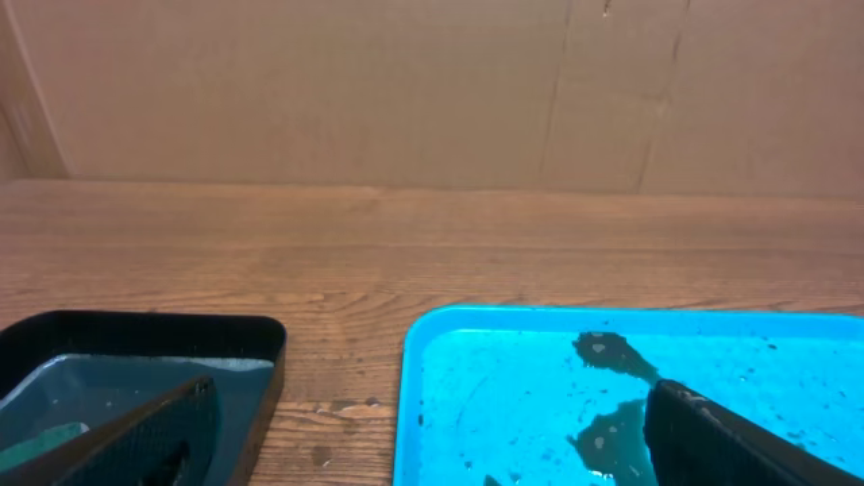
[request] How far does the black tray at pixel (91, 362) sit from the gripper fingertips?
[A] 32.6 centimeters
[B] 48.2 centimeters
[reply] [A] 32.6 centimeters
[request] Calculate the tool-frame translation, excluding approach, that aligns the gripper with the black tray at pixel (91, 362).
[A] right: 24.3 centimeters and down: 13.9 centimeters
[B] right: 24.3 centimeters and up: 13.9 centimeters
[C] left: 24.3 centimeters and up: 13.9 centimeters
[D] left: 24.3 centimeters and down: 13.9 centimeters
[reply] [D] left: 24.3 centimeters and down: 13.9 centimeters
